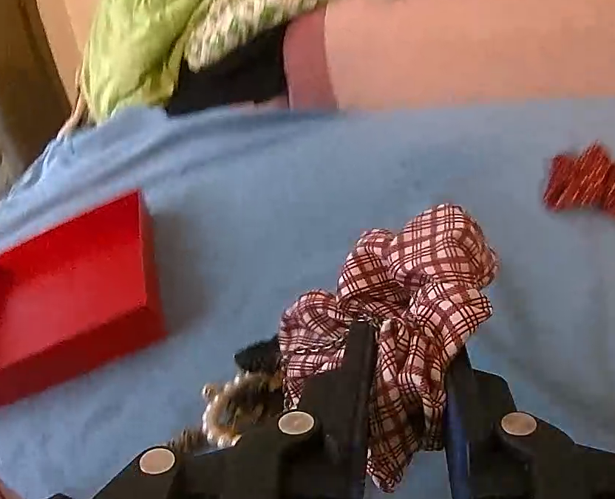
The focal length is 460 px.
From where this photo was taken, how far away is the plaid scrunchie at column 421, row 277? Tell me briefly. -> Somewhere near 11.8 cm.
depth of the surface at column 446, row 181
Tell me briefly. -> 40.7 cm from the camera.
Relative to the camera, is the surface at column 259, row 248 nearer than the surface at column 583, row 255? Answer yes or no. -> no
